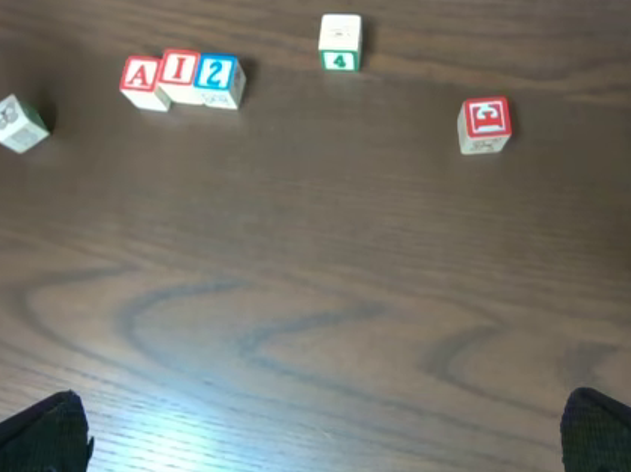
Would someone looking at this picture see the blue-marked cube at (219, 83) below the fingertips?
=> No.
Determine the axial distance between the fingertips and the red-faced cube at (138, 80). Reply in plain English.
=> Counting only the direction the gripper points, the red-faced cube at (138, 80) is ahead of the jaw tips by 33.0 centimetres.
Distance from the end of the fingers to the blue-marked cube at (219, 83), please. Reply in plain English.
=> From the fingertips, the distance to the blue-marked cube at (219, 83) comes to 33.0 centimetres.
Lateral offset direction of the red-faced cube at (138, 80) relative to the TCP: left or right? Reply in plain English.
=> Horizontally, the red-faced cube at (138, 80) is offset from the gripper to the left.
